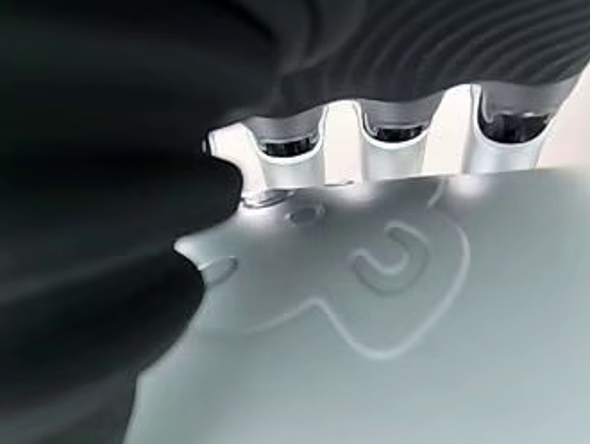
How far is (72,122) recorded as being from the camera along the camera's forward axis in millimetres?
55

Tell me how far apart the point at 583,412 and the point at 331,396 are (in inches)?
1.37

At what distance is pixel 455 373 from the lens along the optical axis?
0.079 metres

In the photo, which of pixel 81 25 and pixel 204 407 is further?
pixel 204 407

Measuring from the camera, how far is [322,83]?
3.55 inches

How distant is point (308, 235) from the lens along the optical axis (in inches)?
3.84

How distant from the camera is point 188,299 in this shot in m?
0.073

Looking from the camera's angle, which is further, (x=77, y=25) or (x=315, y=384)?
(x=315, y=384)

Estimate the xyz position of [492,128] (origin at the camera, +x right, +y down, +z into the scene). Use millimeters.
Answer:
(41, -20, 117)

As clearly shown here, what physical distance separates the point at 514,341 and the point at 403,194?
3.3cm

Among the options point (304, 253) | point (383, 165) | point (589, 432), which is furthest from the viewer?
point (383, 165)

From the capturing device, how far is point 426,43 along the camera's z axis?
8.3 centimetres

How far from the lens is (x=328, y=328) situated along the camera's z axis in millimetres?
86

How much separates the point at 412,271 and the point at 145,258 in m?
0.043

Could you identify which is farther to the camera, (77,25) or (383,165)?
(383,165)

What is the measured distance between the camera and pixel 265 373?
0.274 ft

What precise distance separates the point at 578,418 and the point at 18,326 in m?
0.070

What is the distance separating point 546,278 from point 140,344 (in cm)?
6.1

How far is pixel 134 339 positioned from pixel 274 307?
0.092ft

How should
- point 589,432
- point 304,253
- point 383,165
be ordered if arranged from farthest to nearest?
point 383,165 > point 304,253 > point 589,432

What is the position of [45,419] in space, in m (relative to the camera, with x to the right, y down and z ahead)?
(-0.027, 0.021, 0.061)

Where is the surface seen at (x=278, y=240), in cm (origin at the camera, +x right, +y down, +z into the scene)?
(-0.3, 0.3, 9.8)

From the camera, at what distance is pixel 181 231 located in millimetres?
67
